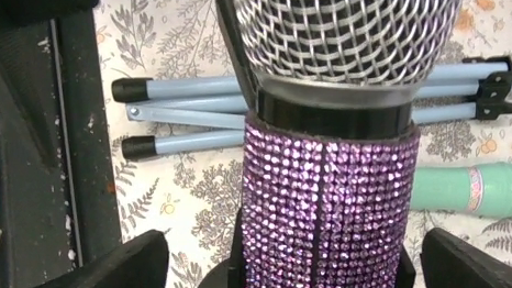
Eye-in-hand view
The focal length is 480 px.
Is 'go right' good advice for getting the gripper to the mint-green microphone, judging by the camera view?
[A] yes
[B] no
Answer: A
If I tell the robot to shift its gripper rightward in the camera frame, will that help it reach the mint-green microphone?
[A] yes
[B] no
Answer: A
